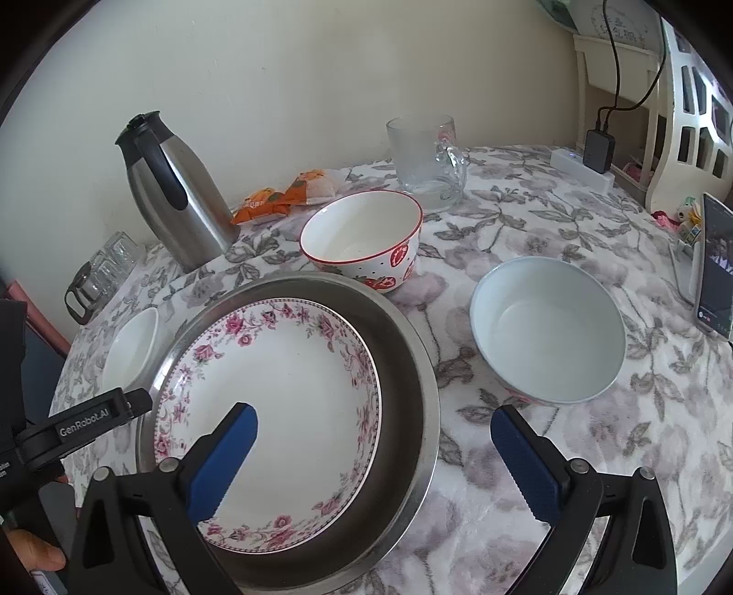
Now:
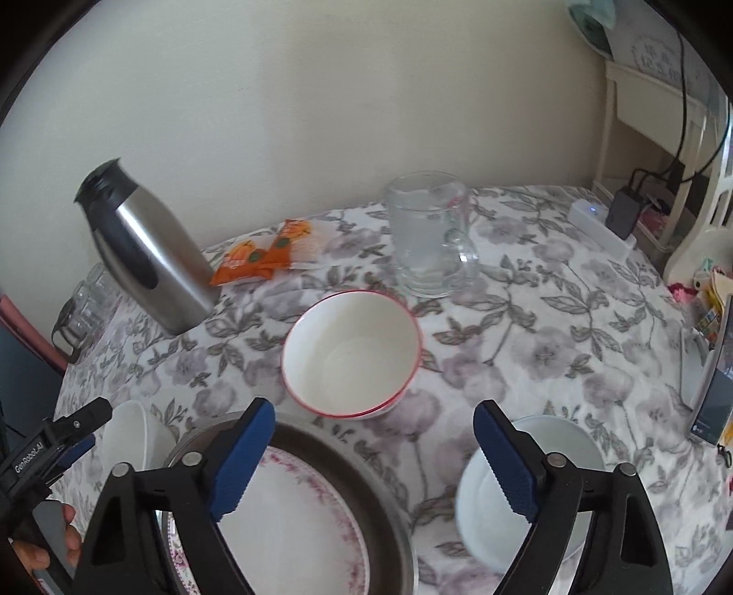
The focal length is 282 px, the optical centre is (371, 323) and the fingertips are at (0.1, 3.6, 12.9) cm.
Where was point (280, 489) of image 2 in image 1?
[291, 346]
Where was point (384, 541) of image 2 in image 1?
[400, 381]
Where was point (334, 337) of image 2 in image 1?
[348, 237]
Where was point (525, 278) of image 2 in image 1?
[512, 197]
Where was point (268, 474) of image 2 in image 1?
[278, 335]
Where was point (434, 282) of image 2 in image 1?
[432, 197]
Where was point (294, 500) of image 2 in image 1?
[305, 355]
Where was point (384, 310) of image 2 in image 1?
[392, 203]
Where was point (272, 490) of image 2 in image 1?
[281, 353]
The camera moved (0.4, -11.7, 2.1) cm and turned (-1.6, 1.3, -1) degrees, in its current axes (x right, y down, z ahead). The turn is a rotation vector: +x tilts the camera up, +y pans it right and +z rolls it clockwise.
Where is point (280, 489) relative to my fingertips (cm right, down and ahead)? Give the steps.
In image 1: (291, 346)
Lens distortion: too large to triangulate
Depth by eye ≈ 18.7 cm
Right of the camera ≈ -7.2 cm
Down from the camera ≈ 13.2 cm
Offset = (right, down, depth) - fingertips = (-7.2, 13.2, 18.7) - (0.1, 3.6, 12.9) = (-7.3, 9.6, 5.8) cm
Between the fingers? no
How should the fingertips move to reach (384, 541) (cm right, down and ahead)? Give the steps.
In image 1: (400, 381)
Lens distortion: too large to triangulate
Depth by eye ≈ 13.8 cm
Right of the camera ≈ 0.8 cm
Down from the camera ≈ 13.8 cm
Offset = (right, down, depth) - fingertips = (0.8, 13.8, 13.8) - (0.1, 3.6, 12.9) = (0.7, 10.2, 0.9) cm
Between the fingers? no
